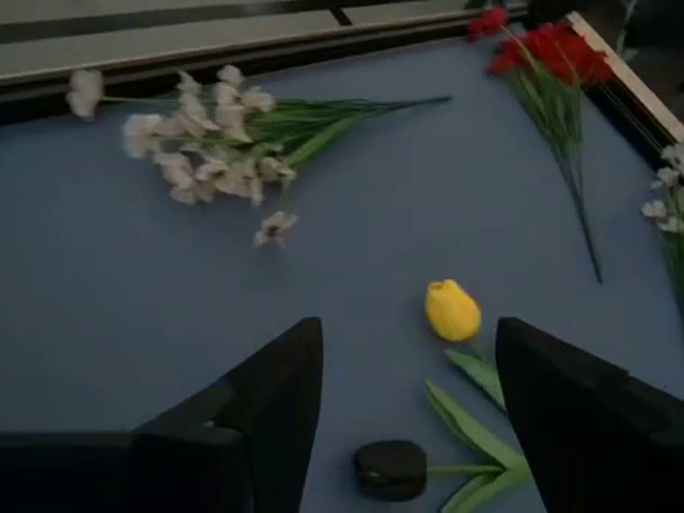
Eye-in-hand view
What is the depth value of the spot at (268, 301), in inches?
About 12.3 in
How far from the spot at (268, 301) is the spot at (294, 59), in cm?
About 24.4 cm
